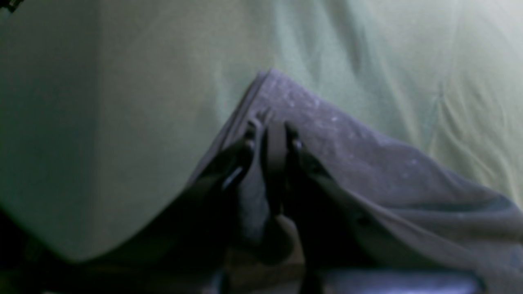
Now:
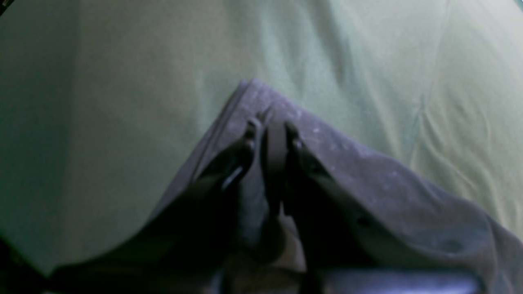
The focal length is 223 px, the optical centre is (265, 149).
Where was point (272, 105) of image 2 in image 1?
[291, 95]
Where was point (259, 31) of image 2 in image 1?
[275, 22]
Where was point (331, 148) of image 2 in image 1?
[350, 136]
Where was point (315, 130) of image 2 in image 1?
[333, 118]
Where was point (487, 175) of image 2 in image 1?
[507, 163]
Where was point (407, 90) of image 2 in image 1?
[425, 78]
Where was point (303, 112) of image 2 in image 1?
[321, 102]
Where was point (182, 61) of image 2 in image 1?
[201, 54]
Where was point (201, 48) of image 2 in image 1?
[219, 41]
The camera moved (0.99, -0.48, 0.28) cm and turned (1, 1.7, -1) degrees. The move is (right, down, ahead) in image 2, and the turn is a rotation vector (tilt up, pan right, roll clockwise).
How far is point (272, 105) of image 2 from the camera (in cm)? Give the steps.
Match in image 1: (291, 95)
Lens distortion: small
Without the rotation = (291, 95) rotated by (-1, -1.7, 1) degrees = (285, 100)
Shift in x = 285 - 272 = 13 px
Pixels from centre = 285 - 265 = 20 px
Depth = (focal length · move right - pixels from centre · move ahead) / shift = (223 · 0.99 - 20 · 0.28) / 13 = (220.77 - 5.6) / 13 = 215.17 / 13 = 16.6 cm
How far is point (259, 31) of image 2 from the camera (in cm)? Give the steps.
Match in image 1: (275, 22)
Lens distortion: small
Without the rotation = (275, 22) rotated by (-1, -1.7, 1) degrees = (270, 27)
Shift in x = 270 - 259 = 11 px
Pixels from centre = 270 - 265 = 5 px
Depth = (focal length · move right - pixels from centre · move ahead) / shift = (223 · 0.99 - 5 · 0.28) / 11 = (220.77 - 1.4) / 11 = 219.37 / 11 = 19.9 cm
